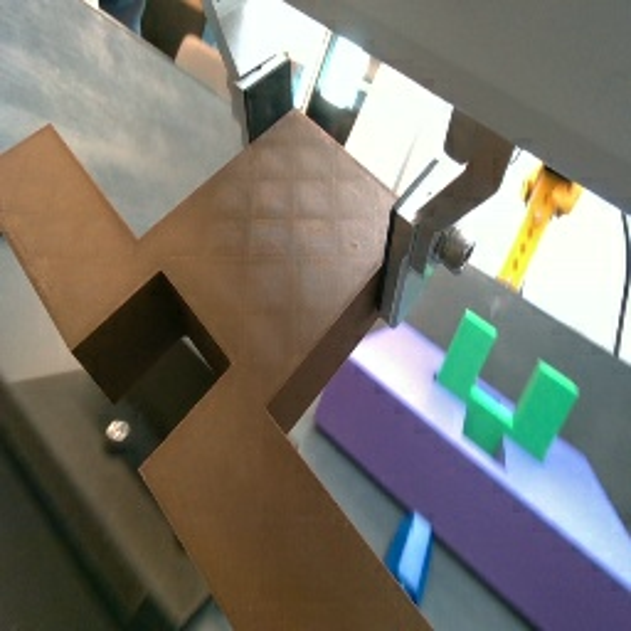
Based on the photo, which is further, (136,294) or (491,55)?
(136,294)

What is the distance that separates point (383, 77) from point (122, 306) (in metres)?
0.670

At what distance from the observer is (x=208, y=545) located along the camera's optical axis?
8.9 centimetres

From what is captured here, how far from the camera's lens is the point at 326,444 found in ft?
0.968

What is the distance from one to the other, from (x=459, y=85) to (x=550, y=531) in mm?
248

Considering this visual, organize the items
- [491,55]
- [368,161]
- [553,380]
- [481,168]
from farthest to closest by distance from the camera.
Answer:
[368,161] > [553,380] > [481,168] > [491,55]

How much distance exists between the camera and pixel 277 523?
0.296 ft

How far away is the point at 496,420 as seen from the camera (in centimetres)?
33.9

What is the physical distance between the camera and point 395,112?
66.0 centimetres

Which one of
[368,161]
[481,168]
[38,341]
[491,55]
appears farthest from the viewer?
[368,161]

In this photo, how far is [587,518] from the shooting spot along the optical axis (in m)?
0.275

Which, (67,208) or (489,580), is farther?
(489,580)

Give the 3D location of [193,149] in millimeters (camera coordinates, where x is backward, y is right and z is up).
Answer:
(-511, -153, 166)

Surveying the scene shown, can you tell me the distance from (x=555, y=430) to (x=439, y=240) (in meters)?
0.280

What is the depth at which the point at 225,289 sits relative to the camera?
11.9 centimetres

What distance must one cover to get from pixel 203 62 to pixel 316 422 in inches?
72.19

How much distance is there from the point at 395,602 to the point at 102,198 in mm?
128

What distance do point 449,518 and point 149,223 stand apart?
355 mm

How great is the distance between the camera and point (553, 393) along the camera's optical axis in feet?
1.047

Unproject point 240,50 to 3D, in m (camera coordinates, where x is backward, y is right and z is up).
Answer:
(-0.135, -0.024, 0.070)

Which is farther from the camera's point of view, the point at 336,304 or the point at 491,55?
the point at 336,304

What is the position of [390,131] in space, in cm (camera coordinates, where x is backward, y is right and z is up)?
(-66.0, 14.1, 23.7)

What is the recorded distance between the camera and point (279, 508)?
3.61 inches
